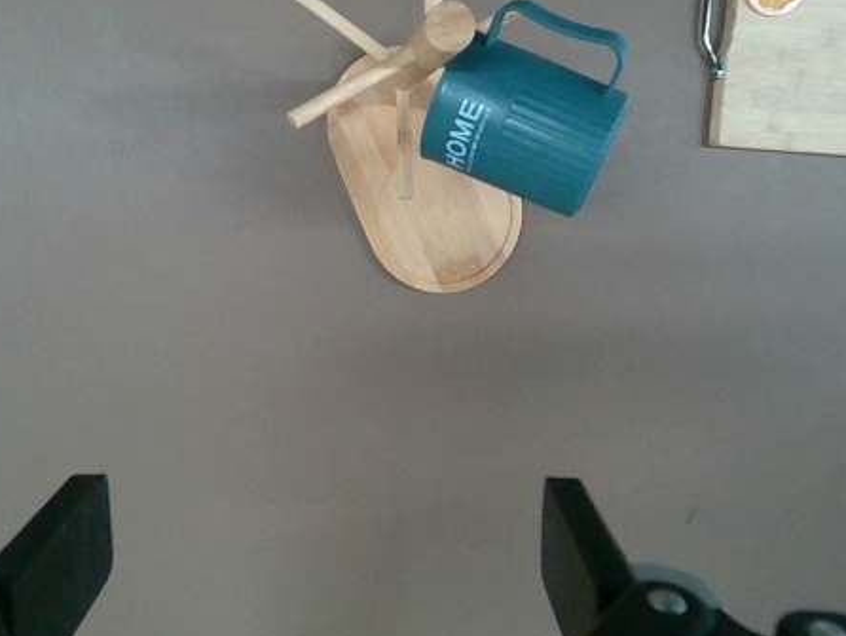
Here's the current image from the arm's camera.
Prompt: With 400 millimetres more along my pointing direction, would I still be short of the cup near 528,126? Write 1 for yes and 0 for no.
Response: 0

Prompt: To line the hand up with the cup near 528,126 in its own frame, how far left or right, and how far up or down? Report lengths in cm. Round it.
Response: It's 9 centimetres right and 10 centimetres up in the gripper's frame.

